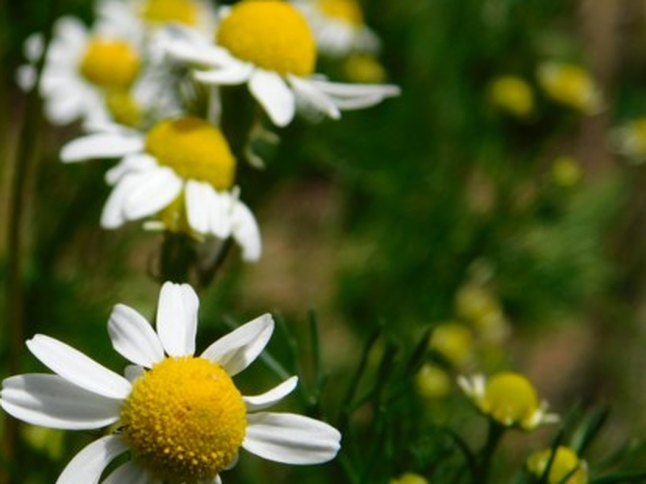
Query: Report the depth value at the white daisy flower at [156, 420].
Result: 11.1 cm or so.
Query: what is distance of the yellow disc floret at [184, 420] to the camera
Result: Around 10.9 cm.
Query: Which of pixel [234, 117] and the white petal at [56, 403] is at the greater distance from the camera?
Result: The farther one is pixel [234, 117].
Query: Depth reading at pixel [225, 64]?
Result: Pixel [225, 64] sits about 13.6 cm away.
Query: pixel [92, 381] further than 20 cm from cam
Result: nope
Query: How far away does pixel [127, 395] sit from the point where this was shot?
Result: About 11.4 cm from the camera.
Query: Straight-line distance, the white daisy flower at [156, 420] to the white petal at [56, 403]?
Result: 0.7 cm or so.
